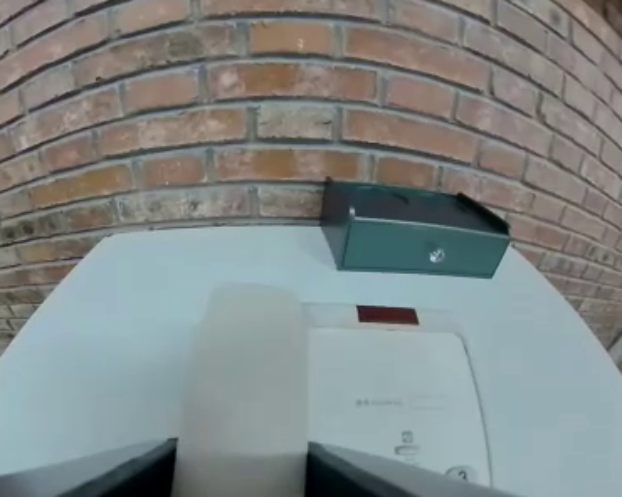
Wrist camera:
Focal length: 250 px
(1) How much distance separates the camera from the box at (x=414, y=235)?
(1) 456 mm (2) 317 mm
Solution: (2)
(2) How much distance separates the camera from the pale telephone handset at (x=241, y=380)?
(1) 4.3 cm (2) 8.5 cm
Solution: (2)
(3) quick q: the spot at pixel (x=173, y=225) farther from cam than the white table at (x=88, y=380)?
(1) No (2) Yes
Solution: (2)
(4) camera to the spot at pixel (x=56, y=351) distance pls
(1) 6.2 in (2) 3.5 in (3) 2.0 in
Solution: (1)
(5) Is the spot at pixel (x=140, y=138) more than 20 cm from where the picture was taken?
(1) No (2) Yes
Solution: (2)
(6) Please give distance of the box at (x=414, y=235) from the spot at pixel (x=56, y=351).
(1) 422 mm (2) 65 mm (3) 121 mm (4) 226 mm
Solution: (1)
